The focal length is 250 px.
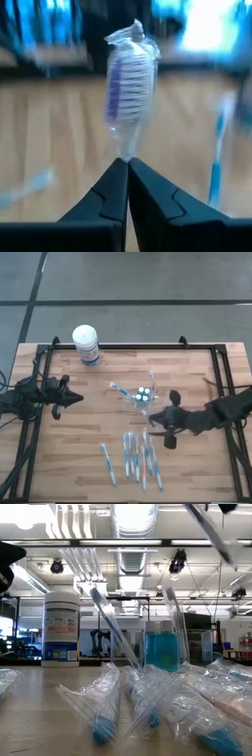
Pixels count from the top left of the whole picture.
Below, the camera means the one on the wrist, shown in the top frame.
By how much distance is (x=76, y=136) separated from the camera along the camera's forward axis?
471 mm

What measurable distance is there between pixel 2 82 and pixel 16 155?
234mm

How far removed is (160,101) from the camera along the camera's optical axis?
23.16 inches

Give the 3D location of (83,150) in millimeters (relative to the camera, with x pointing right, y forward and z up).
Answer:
(-78, 449, -44)

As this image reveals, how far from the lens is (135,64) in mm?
104

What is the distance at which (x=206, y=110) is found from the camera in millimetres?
582

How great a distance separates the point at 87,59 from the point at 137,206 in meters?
0.597

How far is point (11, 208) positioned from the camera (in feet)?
1.125

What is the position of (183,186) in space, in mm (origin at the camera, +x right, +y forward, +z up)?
(95, 419, -101)

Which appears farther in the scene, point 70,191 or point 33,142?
point 33,142

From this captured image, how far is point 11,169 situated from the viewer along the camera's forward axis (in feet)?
1.291

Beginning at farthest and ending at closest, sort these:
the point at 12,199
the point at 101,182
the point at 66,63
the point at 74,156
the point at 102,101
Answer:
1. the point at 66,63
2. the point at 102,101
3. the point at 74,156
4. the point at 12,199
5. the point at 101,182

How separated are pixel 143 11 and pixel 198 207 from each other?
390 millimetres

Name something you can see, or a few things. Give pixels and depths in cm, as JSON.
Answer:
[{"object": "wrapped toothbrush", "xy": [126, 93], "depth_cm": 10.4}]

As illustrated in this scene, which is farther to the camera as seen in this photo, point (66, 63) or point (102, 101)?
point (66, 63)

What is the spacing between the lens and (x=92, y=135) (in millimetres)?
479

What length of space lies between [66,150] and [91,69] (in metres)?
0.259

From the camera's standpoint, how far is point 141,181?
83 millimetres
